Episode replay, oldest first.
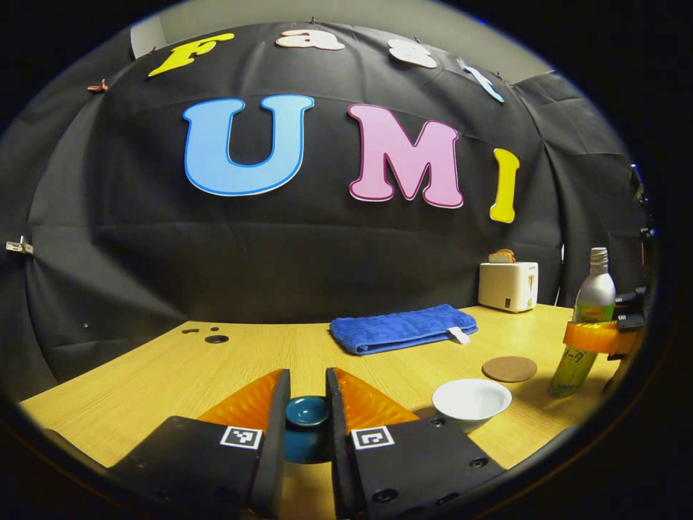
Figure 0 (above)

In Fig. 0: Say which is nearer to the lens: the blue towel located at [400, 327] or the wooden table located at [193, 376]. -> the wooden table
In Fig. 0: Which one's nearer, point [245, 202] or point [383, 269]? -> point [245, 202]
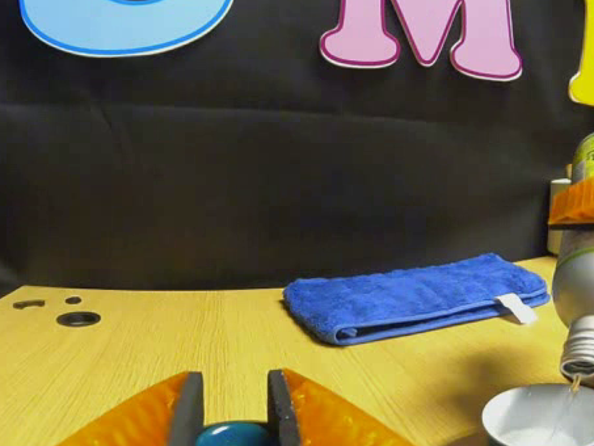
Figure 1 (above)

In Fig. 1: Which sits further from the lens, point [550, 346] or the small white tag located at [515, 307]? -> the small white tag located at [515, 307]
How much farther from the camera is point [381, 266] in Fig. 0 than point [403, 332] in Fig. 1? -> 17.4 centimeters
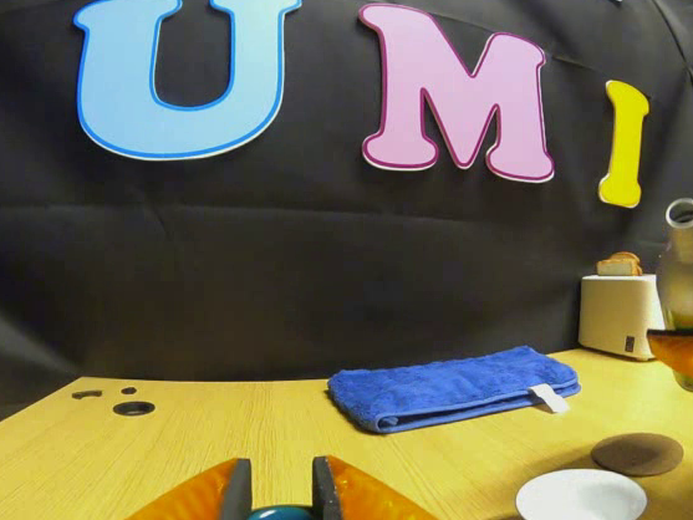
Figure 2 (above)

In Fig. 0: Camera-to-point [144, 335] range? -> about 42.7 centimeters
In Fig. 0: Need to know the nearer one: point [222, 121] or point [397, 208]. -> point [222, 121]
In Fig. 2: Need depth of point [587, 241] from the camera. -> about 70.5 centimeters
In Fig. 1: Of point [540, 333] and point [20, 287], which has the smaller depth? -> point [540, 333]
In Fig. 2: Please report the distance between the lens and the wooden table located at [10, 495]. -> about 16.8 centimeters
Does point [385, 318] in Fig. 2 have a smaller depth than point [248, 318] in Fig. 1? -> no
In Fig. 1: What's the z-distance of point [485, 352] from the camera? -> about 37.7 centimeters
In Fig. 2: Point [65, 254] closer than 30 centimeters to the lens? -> no
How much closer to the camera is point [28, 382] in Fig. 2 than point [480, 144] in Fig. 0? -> 14.3 centimeters
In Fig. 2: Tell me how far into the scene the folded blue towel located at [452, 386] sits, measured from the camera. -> about 49.3 centimeters
